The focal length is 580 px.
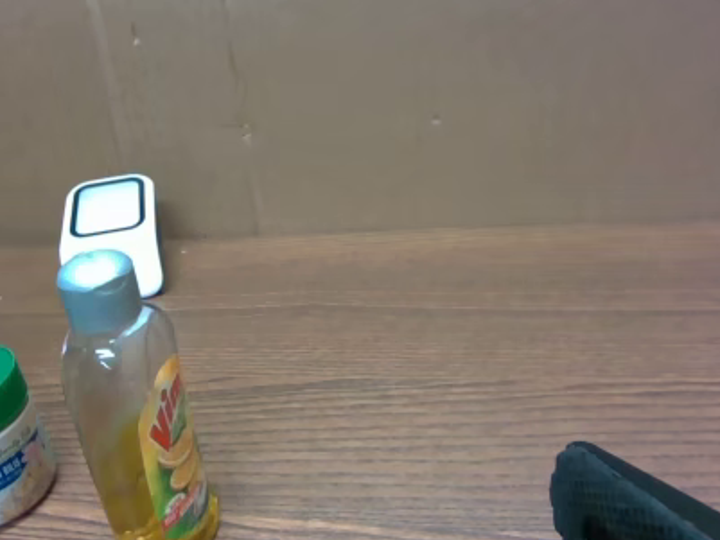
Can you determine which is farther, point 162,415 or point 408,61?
point 408,61

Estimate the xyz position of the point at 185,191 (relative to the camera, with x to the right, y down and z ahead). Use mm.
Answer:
(-197, -89, 635)

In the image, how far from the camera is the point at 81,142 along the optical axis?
2.024 feet

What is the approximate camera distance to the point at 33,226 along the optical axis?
2.206ft

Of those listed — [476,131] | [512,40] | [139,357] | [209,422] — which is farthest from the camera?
[476,131]

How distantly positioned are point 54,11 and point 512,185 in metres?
0.50

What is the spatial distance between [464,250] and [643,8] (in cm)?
25.5

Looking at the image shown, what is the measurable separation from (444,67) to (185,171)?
0.952ft

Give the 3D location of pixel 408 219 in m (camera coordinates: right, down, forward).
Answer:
(0.049, -0.054, 0.633)

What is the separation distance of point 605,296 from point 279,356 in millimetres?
264

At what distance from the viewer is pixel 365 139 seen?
23.43 inches

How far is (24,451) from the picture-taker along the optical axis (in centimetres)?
30.1

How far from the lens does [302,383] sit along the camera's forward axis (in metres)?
0.41

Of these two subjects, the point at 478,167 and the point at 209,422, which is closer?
the point at 209,422

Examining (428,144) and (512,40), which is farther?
(428,144)

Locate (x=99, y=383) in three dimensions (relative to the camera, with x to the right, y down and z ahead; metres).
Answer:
(-0.106, 0.046, 0.226)

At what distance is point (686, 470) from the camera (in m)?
0.33

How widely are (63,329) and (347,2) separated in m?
0.40

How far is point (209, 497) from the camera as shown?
0.29m

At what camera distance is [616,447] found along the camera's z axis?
1.150 ft

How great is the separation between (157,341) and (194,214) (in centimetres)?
43.2

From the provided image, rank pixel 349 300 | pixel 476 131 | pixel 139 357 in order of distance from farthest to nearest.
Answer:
pixel 476 131 > pixel 349 300 > pixel 139 357

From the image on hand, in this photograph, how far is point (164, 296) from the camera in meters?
0.53
